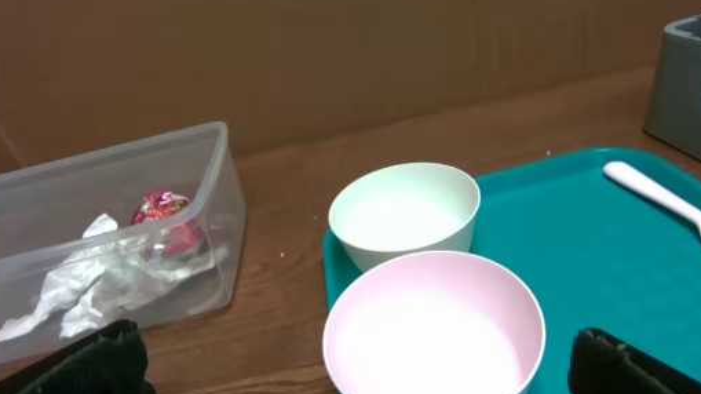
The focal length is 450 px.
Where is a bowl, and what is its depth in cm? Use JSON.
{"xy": [433, 345], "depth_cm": 27.6}
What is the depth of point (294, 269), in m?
0.389
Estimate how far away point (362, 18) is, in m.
0.554
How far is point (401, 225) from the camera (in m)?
0.392
